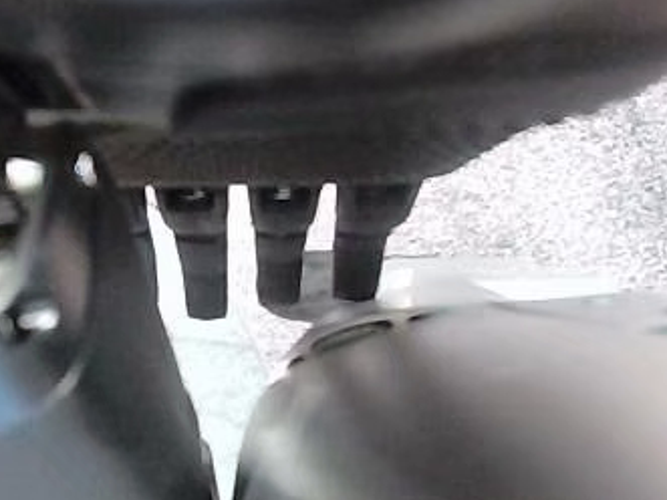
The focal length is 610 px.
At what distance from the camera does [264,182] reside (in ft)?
0.252

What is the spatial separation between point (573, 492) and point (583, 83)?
0.054 metres

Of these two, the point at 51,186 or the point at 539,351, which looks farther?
the point at 539,351

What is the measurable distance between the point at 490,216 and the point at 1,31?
1.730 ft

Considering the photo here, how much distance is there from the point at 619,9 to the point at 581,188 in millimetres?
527

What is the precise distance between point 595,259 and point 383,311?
1.463 feet

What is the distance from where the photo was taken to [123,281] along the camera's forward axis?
0.062 meters

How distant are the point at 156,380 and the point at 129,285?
0.012m

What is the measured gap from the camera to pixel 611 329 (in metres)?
0.135

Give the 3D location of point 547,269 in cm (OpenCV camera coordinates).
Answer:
(17.2, 1.9, 54.9)

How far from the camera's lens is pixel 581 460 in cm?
9.2

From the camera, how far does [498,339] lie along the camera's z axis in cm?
12.9

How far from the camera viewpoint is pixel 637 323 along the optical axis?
138 millimetres

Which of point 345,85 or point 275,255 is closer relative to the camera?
point 345,85

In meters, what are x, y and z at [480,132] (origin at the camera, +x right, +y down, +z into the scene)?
(0.015, -0.012, 0.070)

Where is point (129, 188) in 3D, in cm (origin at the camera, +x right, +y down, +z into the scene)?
(-2.7, -0.8, 8.1)

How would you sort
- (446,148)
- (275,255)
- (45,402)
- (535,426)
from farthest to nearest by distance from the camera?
1. (275,255)
2. (535,426)
3. (446,148)
4. (45,402)

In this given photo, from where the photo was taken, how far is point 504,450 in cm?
9.3

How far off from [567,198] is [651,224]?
2.67 inches

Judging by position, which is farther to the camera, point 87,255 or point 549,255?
point 549,255

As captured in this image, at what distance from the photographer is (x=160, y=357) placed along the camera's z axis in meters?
0.068

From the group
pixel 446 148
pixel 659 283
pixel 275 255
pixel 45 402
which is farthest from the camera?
pixel 659 283

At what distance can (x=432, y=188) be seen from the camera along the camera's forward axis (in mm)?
552
